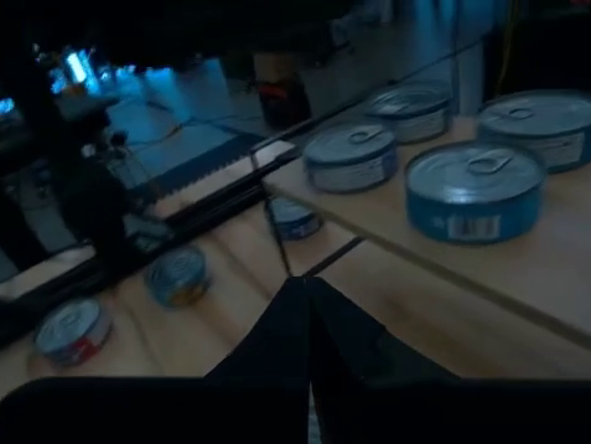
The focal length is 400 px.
Can you tell how far the point at (322, 135) is from the camera? 0.386 meters
Can you tell how far the point at (542, 283) is from the camera? 0.226 meters
Can you tell how far the point at (441, 359) is from the camera? 0.366 meters
Can you tell how far the point at (24, 344) is from the camera? 0.502 meters
